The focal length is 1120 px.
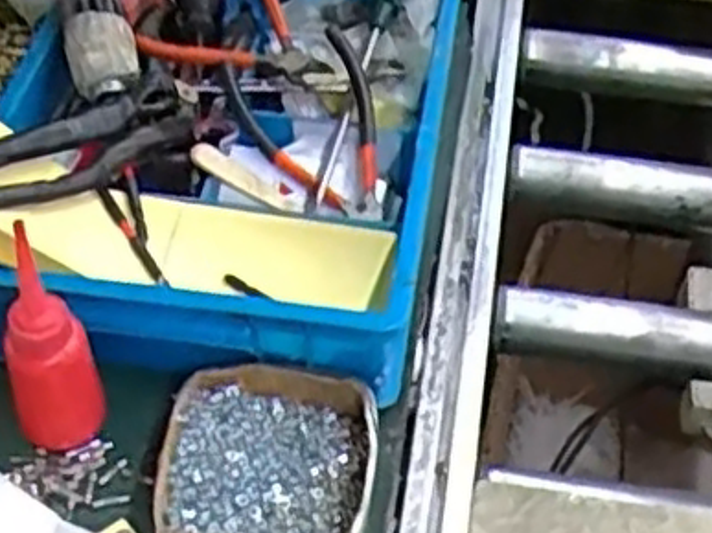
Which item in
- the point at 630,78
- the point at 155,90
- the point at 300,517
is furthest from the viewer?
the point at 630,78

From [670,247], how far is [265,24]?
24.54 inches

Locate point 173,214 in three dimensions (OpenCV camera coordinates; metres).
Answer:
(-0.109, -0.031, 0.679)

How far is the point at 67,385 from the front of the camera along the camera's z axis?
2.003 ft

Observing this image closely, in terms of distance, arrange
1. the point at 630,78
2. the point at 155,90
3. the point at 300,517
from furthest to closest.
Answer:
the point at 630,78 → the point at 155,90 → the point at 300,517

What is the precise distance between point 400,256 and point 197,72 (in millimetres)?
197

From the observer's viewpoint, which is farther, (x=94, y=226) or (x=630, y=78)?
(x=630, y=78)

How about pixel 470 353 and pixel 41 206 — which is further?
pixel 470 353

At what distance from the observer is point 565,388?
1406 millimetres

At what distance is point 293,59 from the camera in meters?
0.77

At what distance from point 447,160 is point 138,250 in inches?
10.39

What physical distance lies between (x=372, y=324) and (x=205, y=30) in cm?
28.7

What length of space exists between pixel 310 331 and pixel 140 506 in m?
0.14

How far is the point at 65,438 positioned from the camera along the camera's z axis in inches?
24.96

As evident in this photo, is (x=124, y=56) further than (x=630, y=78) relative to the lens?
No

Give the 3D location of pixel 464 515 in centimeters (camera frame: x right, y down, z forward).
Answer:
(6.3, 14.4, 64.2)

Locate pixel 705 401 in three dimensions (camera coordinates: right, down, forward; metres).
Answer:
(0.315, 0.122, 0.995)

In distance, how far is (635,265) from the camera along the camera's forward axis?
1251mm

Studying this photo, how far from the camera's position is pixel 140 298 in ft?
2.02

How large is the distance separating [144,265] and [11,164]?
0.10 meters

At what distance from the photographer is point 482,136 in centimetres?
86.0

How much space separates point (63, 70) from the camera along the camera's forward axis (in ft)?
2.51

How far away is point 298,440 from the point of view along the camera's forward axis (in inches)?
25.06
